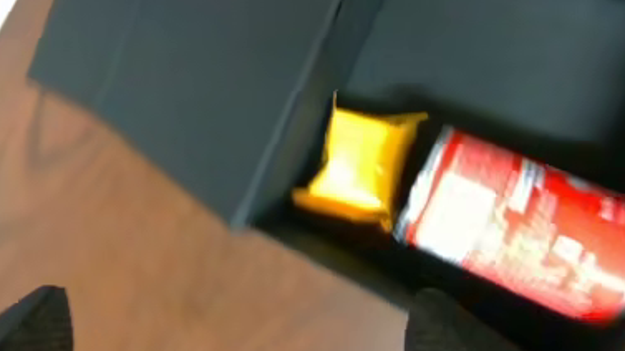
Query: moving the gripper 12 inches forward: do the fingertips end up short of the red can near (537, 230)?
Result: No.
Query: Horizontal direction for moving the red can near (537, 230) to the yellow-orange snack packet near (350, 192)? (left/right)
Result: Left.
